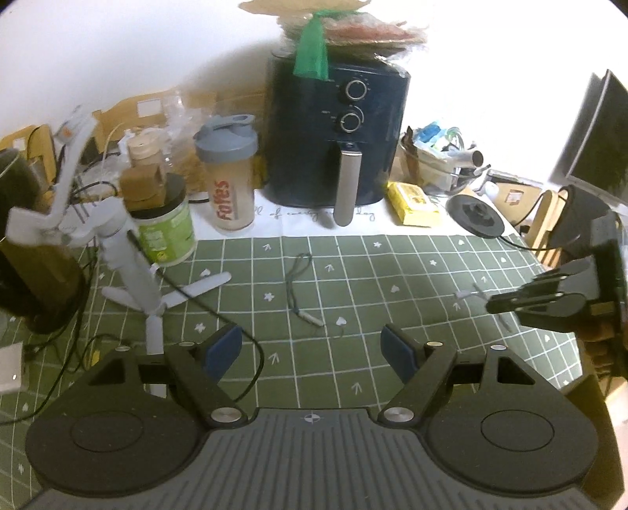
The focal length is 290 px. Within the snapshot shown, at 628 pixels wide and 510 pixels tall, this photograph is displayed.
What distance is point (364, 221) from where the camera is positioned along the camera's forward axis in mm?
551

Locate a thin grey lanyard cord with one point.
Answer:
[290, 290]

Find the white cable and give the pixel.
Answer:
(467,295)

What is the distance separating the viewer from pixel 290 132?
1.448 ft

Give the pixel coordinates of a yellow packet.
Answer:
(412, 204)

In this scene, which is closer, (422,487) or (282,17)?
(422,487)

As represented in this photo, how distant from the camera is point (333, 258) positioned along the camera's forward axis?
0.477 m

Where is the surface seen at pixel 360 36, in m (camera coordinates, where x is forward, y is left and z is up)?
(0.293, -0.065, 0.294)

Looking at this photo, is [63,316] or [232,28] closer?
[63,316]

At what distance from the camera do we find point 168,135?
485mm

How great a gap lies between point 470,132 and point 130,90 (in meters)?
1.082

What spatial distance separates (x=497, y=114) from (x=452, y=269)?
700 mm

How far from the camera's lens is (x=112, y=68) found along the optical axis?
54.4 cm

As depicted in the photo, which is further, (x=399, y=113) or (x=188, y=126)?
(x=188, y=126)

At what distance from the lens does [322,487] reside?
39 mm

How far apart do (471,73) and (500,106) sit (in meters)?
0.173

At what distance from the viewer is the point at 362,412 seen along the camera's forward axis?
0.198ft

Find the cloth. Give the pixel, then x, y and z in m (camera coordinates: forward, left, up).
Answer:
(393, 267), at (0.477, -0.137, -0.010)

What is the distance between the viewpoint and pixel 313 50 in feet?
0.933

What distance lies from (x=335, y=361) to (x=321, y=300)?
0.096 metres

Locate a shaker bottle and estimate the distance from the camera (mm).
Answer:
(232, 177), 399 mm

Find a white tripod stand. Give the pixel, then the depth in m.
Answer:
(134,271), 0.273 m

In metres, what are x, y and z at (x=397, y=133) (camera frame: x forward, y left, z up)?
(0.480, -0.156, 0.233)
